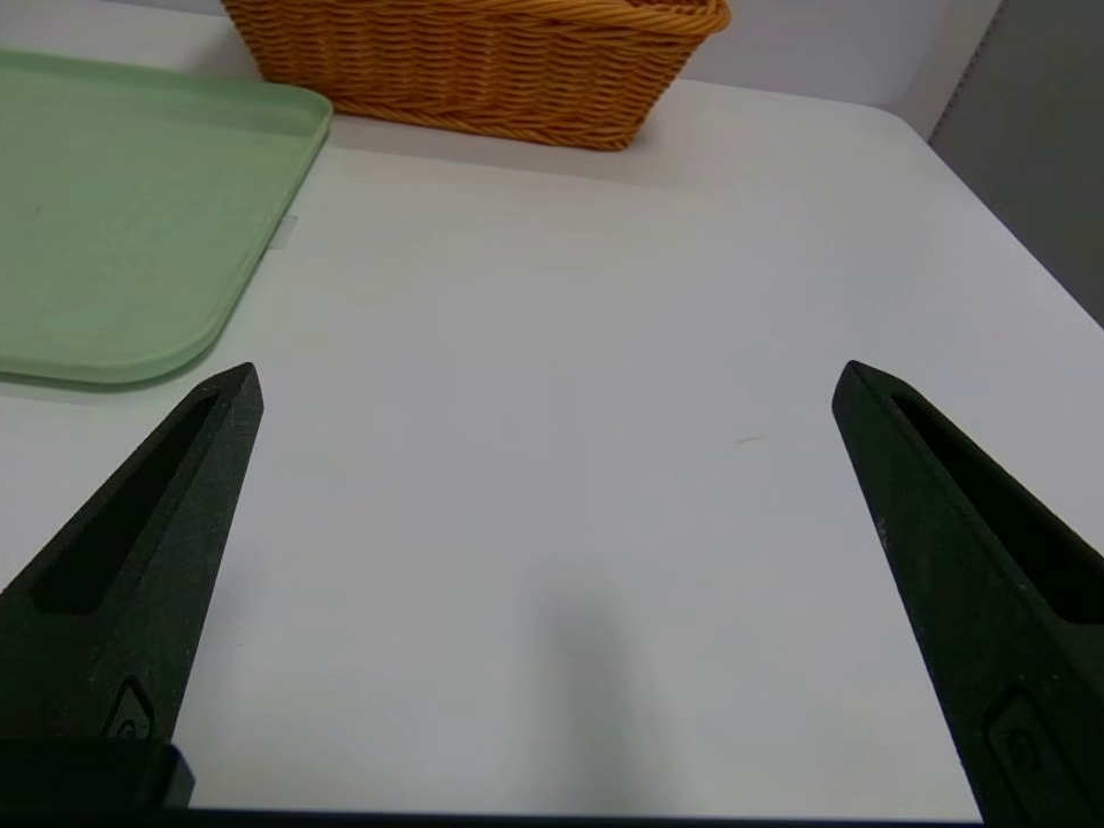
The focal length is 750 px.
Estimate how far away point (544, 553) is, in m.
0.226
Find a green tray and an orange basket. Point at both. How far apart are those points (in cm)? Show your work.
Green tray: pixel (12, 205), depth ≈ 33.4 cm
Orange basket: pixel (534, 70), depth ≈ 41.0 cm
Gap in the image plane ≈ 25.9 cm
Depth gap = 41.0 − 33.4 = 7.6 cm
Straight-line distance = √(gap in the image plane² + depth gap²) = √(25.9² + 7.6²) = 27.0 cm
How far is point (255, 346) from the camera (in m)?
0.284
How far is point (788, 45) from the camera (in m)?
0.560
